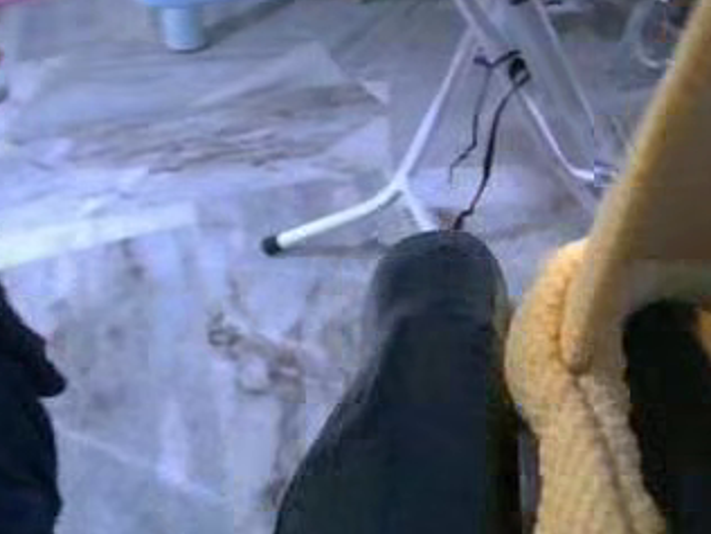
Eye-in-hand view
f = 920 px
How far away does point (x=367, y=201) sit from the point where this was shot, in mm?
1286
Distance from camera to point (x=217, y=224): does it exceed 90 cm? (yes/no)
Yes.
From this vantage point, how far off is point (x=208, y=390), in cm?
113.8
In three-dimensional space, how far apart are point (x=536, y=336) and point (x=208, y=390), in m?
1.095
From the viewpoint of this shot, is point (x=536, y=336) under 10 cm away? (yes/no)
Yes.
